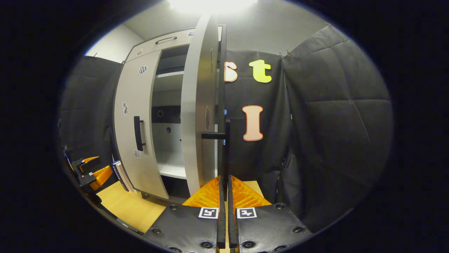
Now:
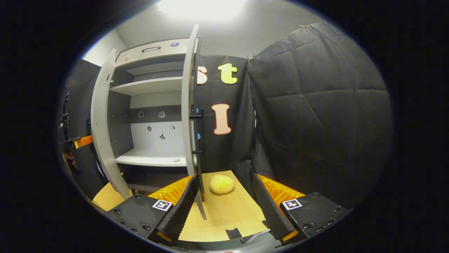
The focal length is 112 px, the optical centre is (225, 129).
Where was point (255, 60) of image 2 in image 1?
[290, 57]
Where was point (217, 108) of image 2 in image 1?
[249, 110]
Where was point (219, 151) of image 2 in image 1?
[246, 159]
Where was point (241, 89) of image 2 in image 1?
[276, 89]
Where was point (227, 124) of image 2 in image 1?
[259, 129]
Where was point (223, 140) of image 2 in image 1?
[253, 147]
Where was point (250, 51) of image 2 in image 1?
[283, 47]
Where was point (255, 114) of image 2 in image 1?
[292, 120]
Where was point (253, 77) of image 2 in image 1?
[289, 77]
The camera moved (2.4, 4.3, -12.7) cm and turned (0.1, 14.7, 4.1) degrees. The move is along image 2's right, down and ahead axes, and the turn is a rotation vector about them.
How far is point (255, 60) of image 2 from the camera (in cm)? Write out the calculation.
In image 1: (290, 57)
Lens distortion: too large to triangulate
Depth ≈ 92.7 cm
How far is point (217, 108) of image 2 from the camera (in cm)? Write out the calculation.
In image 1: (249, 110)
Lens distortion: small
Corrected for the turn = (249, 110) rotated by (-0.1, -14.7, -4.1) degrees = (219, 110)
Shift in x = 219 − 217 = 2 px, too small to triangulate
Depth ≈ 103.2 cm
